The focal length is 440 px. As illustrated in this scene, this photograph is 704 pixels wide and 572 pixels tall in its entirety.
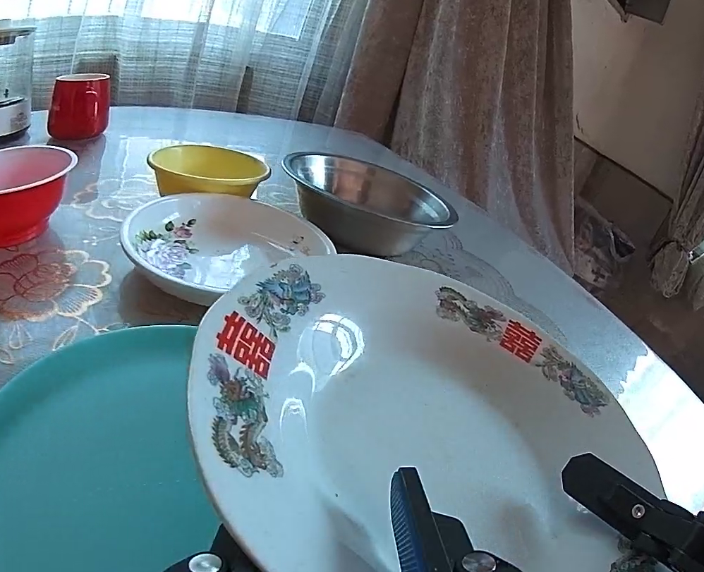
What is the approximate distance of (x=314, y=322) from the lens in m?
0.171

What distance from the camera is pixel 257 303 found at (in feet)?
0.505

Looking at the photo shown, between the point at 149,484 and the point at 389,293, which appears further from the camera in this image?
the point at 389,293

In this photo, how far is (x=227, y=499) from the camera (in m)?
0.081

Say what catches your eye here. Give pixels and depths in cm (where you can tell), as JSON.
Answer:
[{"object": "steel bowl", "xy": [364, 208]}, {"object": "large teal plate", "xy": [75, 494], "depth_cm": 12.9}, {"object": "red bowl", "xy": [8, 194], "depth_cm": 21.8}, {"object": "small floral plate", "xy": [209, 240], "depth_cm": 32.4}, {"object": "red mug", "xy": [80, 105], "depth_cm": 44.7}, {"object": "yellow bowl", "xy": [208, 169]}]

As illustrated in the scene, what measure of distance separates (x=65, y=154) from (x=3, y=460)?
262 millimetres

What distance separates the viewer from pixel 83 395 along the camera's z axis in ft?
0.553

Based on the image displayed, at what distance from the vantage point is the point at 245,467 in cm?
9.5

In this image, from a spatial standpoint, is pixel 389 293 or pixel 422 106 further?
pixel 422 106

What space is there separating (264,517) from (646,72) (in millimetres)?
2577

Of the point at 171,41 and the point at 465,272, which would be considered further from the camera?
the point at 171,41

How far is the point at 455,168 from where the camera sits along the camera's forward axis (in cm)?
108.5

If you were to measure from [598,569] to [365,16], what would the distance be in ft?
3.783

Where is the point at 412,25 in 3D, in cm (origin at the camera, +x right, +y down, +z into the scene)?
(15.7, -68.7, 97.4)

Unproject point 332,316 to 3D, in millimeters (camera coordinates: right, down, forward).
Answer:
(-8, 13, 180)

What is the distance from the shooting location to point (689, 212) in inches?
60.29

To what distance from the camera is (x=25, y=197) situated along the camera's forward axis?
0.761 feet

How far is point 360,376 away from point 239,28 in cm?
108.8
